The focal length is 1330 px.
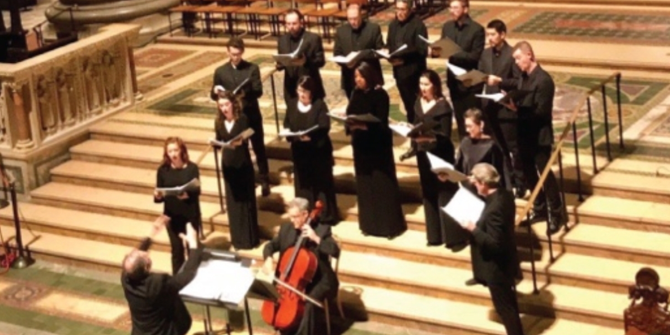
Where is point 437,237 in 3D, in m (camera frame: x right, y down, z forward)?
(0.88, 0.60, 11.38)

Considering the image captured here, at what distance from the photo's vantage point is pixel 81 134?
14.5 meters

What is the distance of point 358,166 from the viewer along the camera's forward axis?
38.1 ft

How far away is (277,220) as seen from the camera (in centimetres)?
1237

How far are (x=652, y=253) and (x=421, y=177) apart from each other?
2.02 metres

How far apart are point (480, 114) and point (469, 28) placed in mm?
1963

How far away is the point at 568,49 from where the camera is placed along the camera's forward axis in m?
15.7

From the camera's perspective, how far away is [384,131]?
1138 cm

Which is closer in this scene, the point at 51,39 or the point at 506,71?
the point at 506,71

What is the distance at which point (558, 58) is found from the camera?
1525 cm

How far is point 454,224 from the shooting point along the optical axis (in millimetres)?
11182

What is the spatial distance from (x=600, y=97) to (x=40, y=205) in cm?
597

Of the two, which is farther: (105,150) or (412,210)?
(105,150)

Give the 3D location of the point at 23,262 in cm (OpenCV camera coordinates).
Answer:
(-306, 93, 1305)

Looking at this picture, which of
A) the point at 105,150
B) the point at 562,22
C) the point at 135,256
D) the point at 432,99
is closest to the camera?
the point at 135,256

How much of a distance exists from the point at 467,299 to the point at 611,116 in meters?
3.27

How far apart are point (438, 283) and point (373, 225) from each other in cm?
101

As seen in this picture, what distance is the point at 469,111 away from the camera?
33.8 feet

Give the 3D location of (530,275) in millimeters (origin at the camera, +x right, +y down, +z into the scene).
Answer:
(1591, 880, 10808)

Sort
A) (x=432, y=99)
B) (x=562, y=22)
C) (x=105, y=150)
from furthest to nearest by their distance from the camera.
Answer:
(x=562, y=22) > (x=105, y=150) > (x=432, y=99)

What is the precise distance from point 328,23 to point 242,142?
21.6 ft

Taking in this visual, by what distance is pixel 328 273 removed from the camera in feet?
33.8

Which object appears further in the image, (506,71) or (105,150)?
(105,150)
